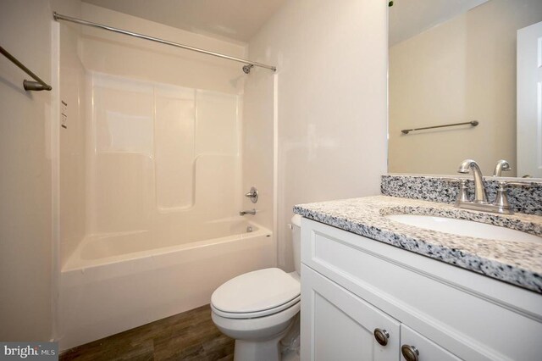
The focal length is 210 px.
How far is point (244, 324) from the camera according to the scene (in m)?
0.90

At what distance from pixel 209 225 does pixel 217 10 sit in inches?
77.5

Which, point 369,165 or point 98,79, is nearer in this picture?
point 369,165

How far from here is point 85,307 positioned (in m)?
1.21

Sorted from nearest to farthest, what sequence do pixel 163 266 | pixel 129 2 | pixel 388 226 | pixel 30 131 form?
pixel 388 226, pixel 30 131, pixel 163 266, pixel 129 2

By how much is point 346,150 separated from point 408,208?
534mm

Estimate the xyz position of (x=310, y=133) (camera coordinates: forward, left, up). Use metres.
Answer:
(1.46, -0.28, 0.33)

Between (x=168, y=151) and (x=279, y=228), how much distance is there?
130 cm

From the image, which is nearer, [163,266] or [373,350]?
[373,350]

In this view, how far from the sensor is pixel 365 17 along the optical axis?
1098 millimetres

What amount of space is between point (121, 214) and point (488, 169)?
7.88 ft

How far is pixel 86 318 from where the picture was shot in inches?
48.0

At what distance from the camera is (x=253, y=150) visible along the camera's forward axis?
2.16 m

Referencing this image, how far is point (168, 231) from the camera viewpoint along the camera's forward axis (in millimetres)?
2029

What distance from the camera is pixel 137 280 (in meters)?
1.32

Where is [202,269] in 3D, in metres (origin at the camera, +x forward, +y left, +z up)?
(1.52, 0.49, -0.64)

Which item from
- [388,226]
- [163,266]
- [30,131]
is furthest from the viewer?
[163,266]

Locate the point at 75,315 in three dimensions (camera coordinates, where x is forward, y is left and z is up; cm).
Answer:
(120, 112, -77)

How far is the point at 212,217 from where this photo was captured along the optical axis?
7.38 feet

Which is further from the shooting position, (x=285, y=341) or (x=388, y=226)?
(x=285, y=341)

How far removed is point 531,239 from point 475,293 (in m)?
0.34

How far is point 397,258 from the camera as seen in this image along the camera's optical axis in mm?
475

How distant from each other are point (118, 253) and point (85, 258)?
15.6 inches
